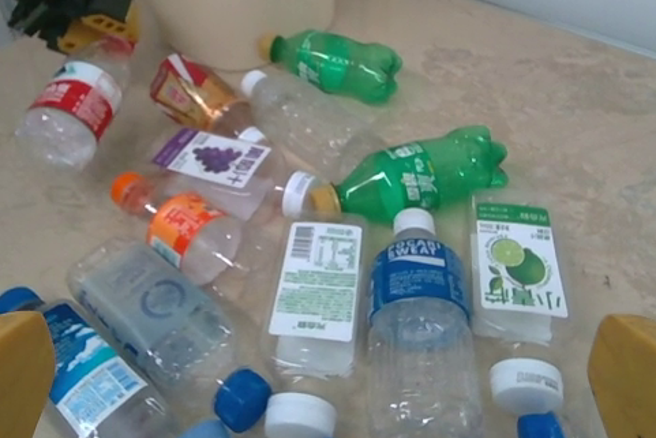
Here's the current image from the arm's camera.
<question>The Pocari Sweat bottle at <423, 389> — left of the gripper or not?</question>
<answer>No</answer>
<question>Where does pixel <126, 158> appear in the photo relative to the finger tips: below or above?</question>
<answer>Pixel <126, 158> appears above the finger tips in the photo.</answer>
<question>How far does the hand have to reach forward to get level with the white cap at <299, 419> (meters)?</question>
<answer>Estimated 0.126 meters.</answer>
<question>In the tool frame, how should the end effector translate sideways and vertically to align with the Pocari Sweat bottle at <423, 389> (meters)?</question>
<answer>It's 0.055 meters right and 0.172 meters down in the gripper's frame.</answer>
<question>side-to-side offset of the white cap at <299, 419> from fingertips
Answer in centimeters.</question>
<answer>About 1.1 centimeters left, I think.</answer>
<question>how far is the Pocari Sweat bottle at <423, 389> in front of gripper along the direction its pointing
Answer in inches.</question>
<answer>It's 5.0 inches.</answer>
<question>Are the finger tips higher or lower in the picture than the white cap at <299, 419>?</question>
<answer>In the picture, the finger tips appear higher than the white cap at <299, 419>.</answer>
